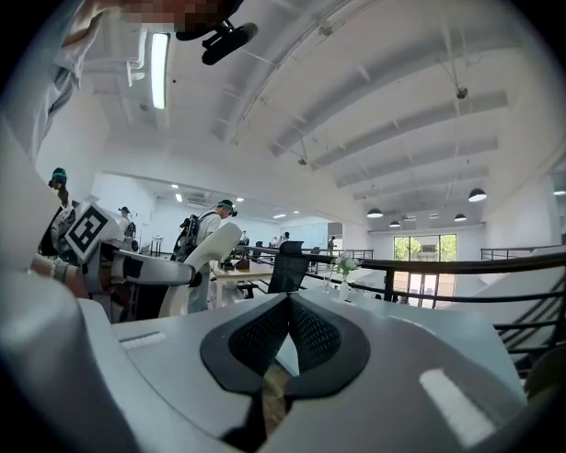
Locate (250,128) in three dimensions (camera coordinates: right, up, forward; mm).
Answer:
(-665, 1985, 2450)

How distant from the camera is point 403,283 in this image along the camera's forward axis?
16.858 ft

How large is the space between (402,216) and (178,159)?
7.973m

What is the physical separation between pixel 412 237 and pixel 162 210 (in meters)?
11.107

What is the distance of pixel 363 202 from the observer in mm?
5565

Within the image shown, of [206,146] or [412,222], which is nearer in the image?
[206,146]

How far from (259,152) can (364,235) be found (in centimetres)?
572.5

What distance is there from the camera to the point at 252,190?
340.1cm

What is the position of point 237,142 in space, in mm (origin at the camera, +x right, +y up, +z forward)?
(-1071, 1978, 2910)

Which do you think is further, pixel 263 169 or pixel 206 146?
pixel 263 169

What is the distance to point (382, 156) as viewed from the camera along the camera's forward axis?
10.197ft

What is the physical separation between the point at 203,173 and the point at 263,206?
2970 mm

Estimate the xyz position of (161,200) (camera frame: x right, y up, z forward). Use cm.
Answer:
(-558.4, 119.7, 520.4)

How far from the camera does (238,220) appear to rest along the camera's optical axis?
17.628ft

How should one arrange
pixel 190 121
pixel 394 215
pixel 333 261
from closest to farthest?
1. pixel 333 261
2. pixel 190 121
3. pixel 394 215

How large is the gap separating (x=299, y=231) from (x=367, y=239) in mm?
3425

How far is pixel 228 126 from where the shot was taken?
2555 millimetres

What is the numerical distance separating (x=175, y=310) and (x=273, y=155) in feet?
13.586

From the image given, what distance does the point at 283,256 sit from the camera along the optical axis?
153.2 centimetres

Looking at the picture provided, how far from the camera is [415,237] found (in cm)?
449.0

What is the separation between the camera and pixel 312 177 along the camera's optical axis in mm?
4423

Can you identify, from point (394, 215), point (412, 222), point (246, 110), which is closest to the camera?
point (246, 110)

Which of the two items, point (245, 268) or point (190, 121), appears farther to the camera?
point (190, 121)
